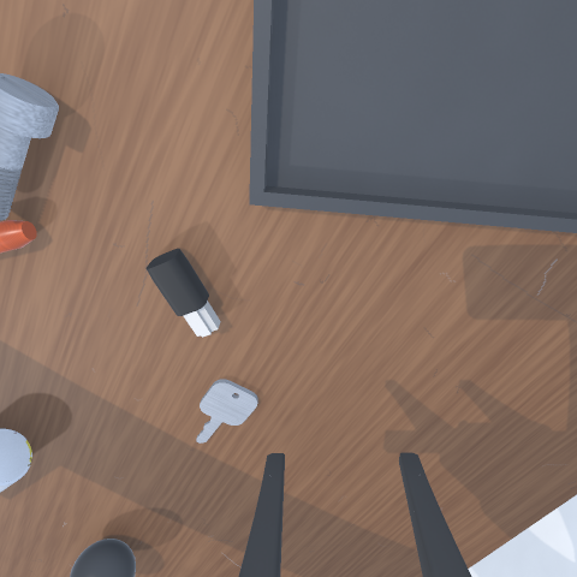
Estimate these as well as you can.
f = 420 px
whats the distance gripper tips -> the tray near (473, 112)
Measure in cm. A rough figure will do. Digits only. 13
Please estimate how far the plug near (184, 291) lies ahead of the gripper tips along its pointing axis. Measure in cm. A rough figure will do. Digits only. 8
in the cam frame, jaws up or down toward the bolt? up
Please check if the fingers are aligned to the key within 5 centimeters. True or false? false
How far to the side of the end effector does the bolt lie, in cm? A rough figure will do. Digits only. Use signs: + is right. -12
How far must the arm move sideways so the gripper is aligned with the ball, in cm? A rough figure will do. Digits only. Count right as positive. -14
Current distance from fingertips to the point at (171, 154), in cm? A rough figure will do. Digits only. 13
